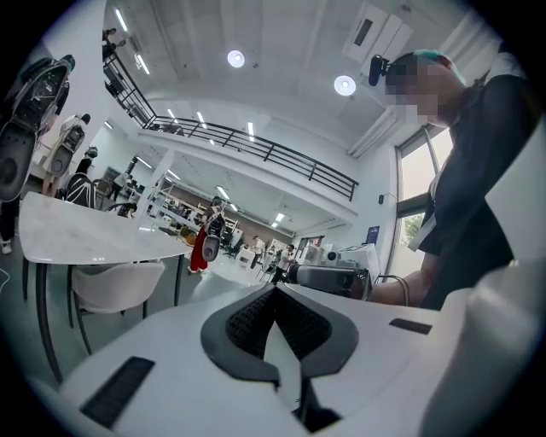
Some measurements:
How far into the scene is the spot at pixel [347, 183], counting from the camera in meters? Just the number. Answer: 3.33
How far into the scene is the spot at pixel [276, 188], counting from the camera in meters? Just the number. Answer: 2.98
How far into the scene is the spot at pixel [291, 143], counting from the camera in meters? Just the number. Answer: 3.60
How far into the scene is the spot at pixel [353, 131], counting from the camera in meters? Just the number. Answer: 3.16
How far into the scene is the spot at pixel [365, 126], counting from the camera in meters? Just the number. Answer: 2.87
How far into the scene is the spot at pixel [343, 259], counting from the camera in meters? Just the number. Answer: 0.22
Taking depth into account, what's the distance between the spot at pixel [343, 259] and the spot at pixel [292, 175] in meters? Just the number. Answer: 3.00
